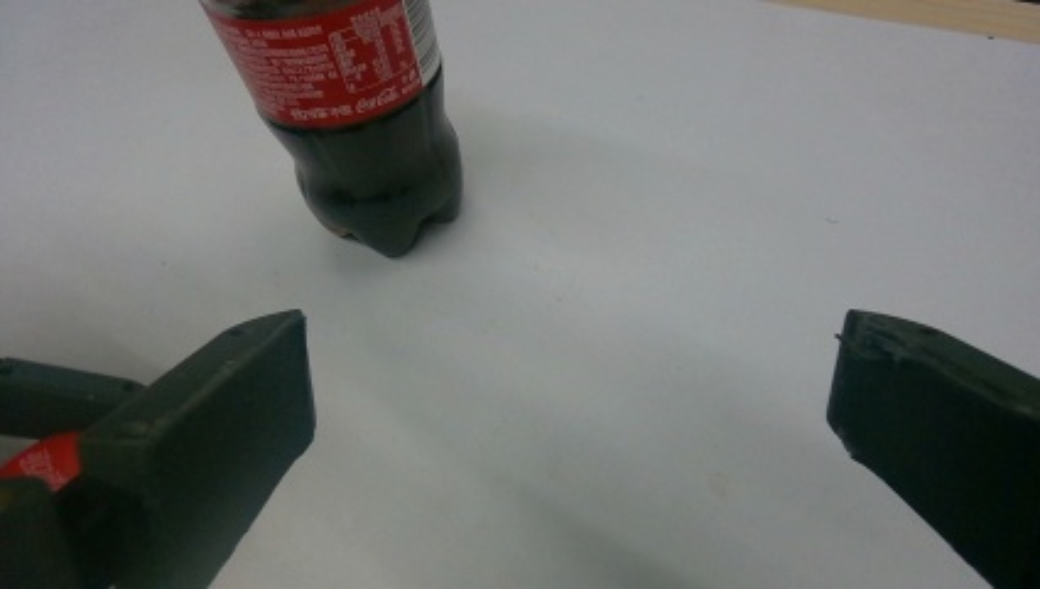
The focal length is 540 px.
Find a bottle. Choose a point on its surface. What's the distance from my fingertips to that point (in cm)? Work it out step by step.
Where the fingertips would meet: pixel (561, 325), depth ≈ 11.2 cm
Bottle: pixel (369, 121), depth ≈ 15.6 cm
Ahead = object depth − fingertip depth = 15.6 − 11.2 = 4.4 cm
Right of the fingertips ≈ -5.3 cm
Down from the fingertips ≈ -5.7 cm
Total distance = √(ahead² + right² + down²) = √(4.4² + (-5.3)² + (-5.7)²) = 8.9 cm
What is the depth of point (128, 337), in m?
0.195
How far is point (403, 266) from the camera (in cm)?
20.4
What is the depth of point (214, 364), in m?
0.071
